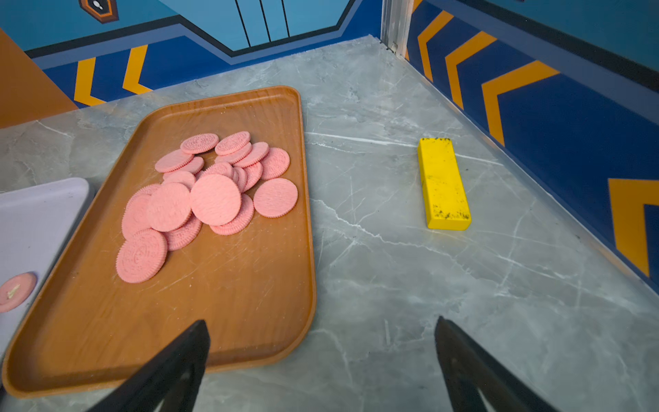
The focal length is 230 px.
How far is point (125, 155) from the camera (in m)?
0.284
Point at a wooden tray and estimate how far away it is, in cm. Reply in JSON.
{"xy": [97, 325], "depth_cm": 17.8}
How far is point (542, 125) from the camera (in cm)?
23.0
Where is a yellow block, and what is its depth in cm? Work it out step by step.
Pixel: (444, 196)
Endpoints: (422, 187), (461, 181)
Size in pixels = √((461 − 422)² + (187 − 181)²) = 39 px
Physical size ≈ 3.6 cm
Distance = focal length × physical size / size in pixels = 230 × 3.6 / 39 = 21.2 cm
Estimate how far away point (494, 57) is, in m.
0.263
